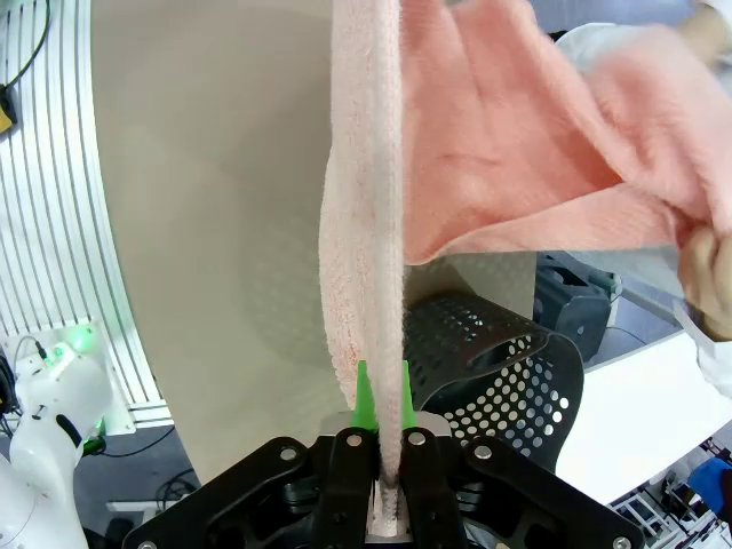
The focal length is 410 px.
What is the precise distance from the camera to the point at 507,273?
24.20 inches

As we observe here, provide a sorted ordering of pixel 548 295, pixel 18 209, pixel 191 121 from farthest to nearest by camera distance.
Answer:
pixel 548 295 → pixel 18 209 → pixel 191 121

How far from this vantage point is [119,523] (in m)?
1.774

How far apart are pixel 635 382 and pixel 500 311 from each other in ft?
1.975

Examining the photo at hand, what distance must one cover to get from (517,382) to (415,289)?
214 mm

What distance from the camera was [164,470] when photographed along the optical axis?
1.749 metres

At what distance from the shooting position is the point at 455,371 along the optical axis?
39.7cm

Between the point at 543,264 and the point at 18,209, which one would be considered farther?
the point at 543,264

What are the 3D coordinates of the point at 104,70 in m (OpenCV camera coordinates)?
(-0.324, -0.259, 0.388)

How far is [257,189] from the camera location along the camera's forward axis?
48.8 cm

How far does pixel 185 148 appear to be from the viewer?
0.449m

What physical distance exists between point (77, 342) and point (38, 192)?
27.0 centimetres

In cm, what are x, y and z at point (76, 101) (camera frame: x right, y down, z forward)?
(-46.7, -28.8, 49.9)

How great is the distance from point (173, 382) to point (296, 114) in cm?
40.4

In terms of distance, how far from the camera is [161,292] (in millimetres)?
496

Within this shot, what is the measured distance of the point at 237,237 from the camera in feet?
1.642
